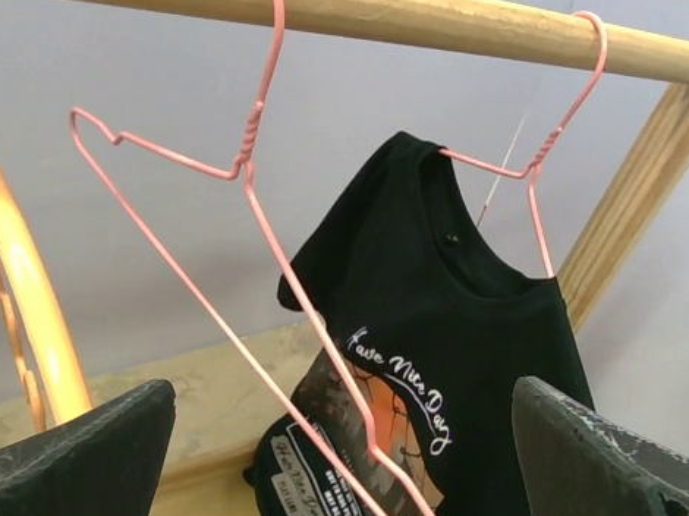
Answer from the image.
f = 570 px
how far is the spot at (326, 84) from the spot at (157, 509) in real life
Options: 19.3 centimeters | 85.7 centimeters | 52.1 centimeters | 31.7 centimeters
52.1 centimeters
Depth to the spot at (244, 189), please.
Options: 126.3 centimeters | 71.9 centimeters | 40.9 centimeters | 221.9 centimeters
71.9 centimeters
Camera distance of the spot at (75, 66)?
Options: 22.0 centimeters | 14.1 centimeters | 34.3 centimeters | 53.5 centimeters
53.5 centimeters
Work out which of the spot at (157, 509) and the spot at (535, 400) is closer to the camera.
Options: the spot at (157, 509) | the spot at (535, 400)
the spot at (535, 400)
Determine the distance from the spot at (308, 181) to the spot at (535, 400).
Options: 122.5 centimeters | 66.6 centimeters
66.6 centimeters
Depth order question: does the spot at (308, 181) come after the spot at (229, 458) going away from the camera?
Options: Yes | No
Yes
How much distance separates the camera from the spot at (326, 84)?
Options: 121.2 centimeters | 40.2 centimeters | 69.8 centimeters | 23.2 centimeters
69.8 centimeters
The spot at (75, 66) from the spot at (229, 458), distance?
Options: 116.4 centimeters | 42.9 centimeters | 191.7 centimeters | 70.7 centimeters
42.9 centimeters
